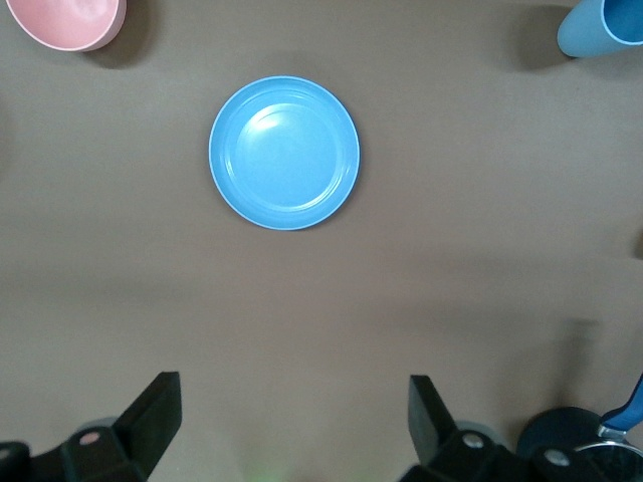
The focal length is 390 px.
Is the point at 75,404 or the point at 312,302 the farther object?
the point at 75,404

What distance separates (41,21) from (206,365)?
512 millimetres

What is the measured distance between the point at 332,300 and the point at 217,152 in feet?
0.87

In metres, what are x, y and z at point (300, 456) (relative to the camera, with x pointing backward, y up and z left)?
(-0.637, -0.353, 0.038)

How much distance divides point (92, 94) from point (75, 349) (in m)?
0.39

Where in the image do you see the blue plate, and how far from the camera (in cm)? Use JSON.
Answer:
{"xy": [285, 153], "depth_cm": 52.7}

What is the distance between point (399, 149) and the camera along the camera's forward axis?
52.6cm

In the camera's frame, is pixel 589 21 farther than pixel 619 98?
No

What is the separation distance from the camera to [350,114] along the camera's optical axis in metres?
0.52

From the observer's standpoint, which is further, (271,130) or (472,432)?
(271,130)

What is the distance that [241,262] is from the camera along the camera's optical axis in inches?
22.36

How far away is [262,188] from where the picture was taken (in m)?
0.54

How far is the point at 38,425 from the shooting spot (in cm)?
64.1

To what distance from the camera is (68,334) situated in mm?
602

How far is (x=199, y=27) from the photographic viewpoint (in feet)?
1.64

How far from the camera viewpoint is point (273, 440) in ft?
2.07

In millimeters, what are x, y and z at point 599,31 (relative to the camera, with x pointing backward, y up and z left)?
(-413, 226, -294)

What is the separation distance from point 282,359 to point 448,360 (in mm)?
254
